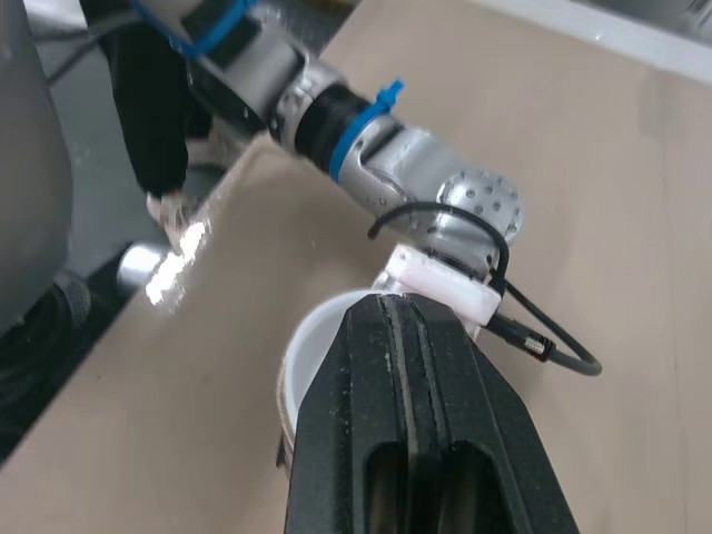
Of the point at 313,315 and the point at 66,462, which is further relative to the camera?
the point at 66,462

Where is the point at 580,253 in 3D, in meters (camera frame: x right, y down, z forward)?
(0.184, -0.012, 0.361)

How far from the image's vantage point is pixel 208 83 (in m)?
0.283

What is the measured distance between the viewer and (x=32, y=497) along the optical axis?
223 mm

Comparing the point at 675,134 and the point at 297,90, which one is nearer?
the point at 297,90

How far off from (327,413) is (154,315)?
10.17 inches

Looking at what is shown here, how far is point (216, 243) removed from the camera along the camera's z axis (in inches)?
12.60

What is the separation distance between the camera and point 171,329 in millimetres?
281

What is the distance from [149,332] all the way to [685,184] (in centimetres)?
49.9

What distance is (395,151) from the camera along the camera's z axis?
267mm

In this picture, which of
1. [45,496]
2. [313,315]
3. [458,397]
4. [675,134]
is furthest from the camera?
[675,134]

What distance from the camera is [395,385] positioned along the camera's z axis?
64mm

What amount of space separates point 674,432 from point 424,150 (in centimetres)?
25.1

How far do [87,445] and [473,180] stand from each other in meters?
0.265

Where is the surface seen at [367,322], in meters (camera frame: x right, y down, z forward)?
(0.002, 0.009, 0.076)

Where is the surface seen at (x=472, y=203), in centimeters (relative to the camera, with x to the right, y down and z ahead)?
(6.5, -3.7, 25.0)

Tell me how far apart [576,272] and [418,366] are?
32.8cm

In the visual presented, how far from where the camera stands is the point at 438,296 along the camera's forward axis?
17.5 centimetres

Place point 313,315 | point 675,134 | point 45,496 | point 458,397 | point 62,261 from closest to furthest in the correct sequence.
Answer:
point 458,397, point 313,315, point 45,496, point 62,261, point 675,134

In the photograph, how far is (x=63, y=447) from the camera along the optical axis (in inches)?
9.32

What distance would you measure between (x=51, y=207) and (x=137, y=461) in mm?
156

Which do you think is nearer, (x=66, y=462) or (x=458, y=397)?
(x=458, y=397)

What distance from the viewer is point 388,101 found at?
0.275 metres
